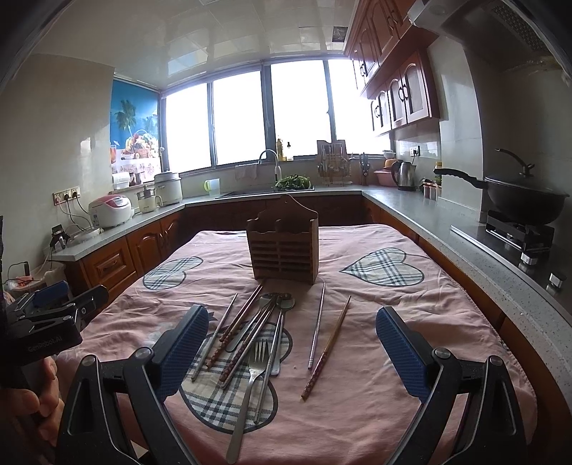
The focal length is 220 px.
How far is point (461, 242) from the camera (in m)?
0.467
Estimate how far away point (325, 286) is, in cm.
45.5
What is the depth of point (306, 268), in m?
0.465
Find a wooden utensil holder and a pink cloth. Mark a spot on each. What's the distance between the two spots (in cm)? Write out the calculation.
Wooden utensil holder: at (282, 236), depth: about 45.4 cm
Pink cloth: at (354, 419), depth: about 17.7 cm
Difference in the image plane: about 22.3 cm
Depth difference = 45.4 - 17.7 = 27.7 cm
Distance = sqrt(difference in the image plane^2 + depth difference^2) = sqrt(22.3^2 + 27.7^2) = 35.6 cm
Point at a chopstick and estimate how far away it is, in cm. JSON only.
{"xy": [320, 363], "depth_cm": 25.9}
